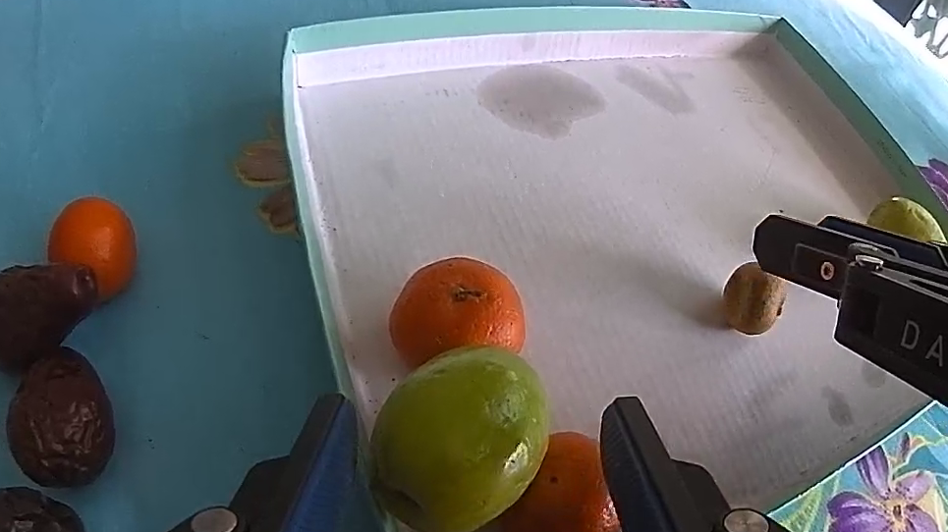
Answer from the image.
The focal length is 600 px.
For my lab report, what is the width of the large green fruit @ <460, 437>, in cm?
3.6
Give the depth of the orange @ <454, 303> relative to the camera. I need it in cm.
16.7
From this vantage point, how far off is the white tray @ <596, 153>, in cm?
25.9
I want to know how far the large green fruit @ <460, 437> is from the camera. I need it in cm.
12.1
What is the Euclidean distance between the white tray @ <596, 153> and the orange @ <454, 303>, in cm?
12.4
